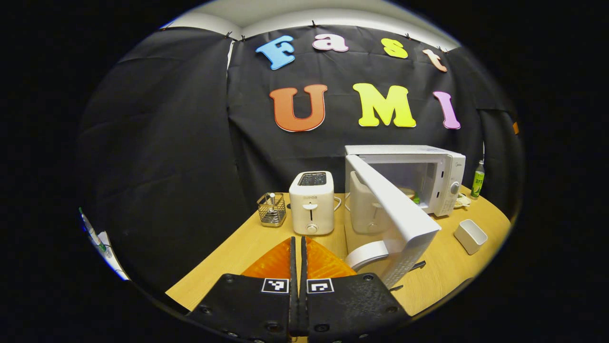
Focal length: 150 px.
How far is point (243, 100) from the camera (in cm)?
72.0
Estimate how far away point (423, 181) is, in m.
0.428
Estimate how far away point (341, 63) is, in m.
0.648
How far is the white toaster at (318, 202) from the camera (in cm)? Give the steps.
Physical size: about 11.4 cm
Edges: (291, 203), (333, 202)
Apparent size = sqrt((333 - 291)^2 + (203 - 202)^2) = 42 px
Distance = focal length * physical size / apparent size = 150 * 11.4 / 42 = 40.7 cm
